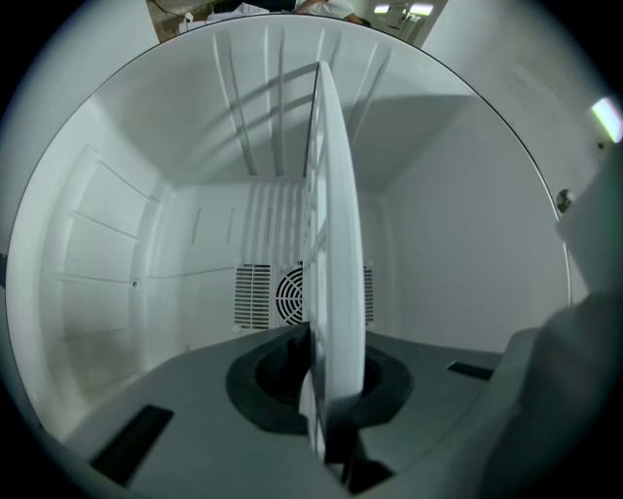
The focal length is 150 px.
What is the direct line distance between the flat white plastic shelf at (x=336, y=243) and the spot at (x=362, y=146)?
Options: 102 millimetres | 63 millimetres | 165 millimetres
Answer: 165 millimetres
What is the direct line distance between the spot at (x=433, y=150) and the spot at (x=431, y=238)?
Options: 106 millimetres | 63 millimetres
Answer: 106 millimetres
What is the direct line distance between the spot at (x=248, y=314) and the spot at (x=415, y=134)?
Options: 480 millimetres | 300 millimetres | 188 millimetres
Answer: 300 millimetres
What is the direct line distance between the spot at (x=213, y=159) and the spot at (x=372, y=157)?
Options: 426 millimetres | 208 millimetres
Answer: 208 millimetres
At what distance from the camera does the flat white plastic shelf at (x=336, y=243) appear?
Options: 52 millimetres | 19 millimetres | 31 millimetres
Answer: 52 millimetres
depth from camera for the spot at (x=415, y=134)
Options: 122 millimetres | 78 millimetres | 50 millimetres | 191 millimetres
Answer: 122 millimetres
